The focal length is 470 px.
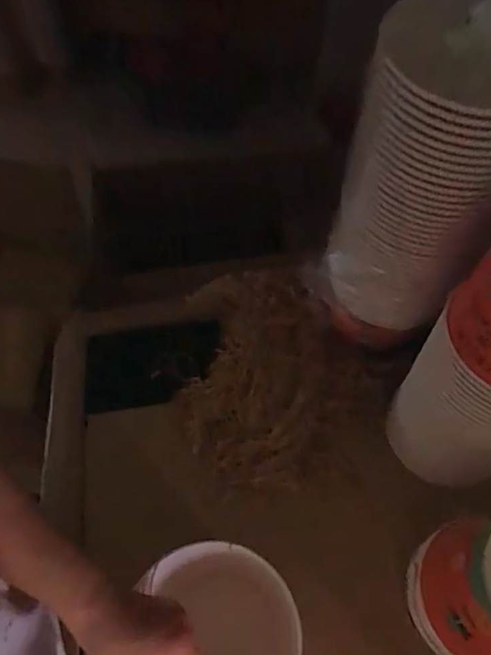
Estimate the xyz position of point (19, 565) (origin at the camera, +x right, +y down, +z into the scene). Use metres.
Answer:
(-0.176, 0.187, 0.353)

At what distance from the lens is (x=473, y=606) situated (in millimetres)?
397

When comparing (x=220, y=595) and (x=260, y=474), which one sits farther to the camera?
(x=260, y=474)

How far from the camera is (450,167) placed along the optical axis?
1.263 feet

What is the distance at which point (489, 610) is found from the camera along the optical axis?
15.05 inches

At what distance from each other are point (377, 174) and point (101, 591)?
16.86 inches

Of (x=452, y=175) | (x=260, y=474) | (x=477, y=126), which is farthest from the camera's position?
(x=260, y=474)

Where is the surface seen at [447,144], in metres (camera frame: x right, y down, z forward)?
(0.154, -0.136, 0.368)

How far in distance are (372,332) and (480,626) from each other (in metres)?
0.369

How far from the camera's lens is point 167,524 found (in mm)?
603

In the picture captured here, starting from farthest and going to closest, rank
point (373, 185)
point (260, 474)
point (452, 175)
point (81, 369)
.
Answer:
point (81, 369) → point (260, 474) → point (373, 185) → point (452, 175)

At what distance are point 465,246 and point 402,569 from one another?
1.314 feet

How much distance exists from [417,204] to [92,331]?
52.5 cm

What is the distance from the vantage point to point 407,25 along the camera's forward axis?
1.282 ft

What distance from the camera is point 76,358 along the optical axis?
748 mm

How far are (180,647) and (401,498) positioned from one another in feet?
1.176

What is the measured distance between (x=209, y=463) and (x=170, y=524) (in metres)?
0.097

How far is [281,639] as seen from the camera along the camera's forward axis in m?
0.485

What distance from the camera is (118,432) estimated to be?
0.651 meters

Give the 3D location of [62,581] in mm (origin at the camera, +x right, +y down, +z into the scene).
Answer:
(-145, 203, 357)

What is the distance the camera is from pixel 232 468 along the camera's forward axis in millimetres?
594

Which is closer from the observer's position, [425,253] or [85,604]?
[85,604]

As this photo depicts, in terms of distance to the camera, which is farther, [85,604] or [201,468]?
[201,468]
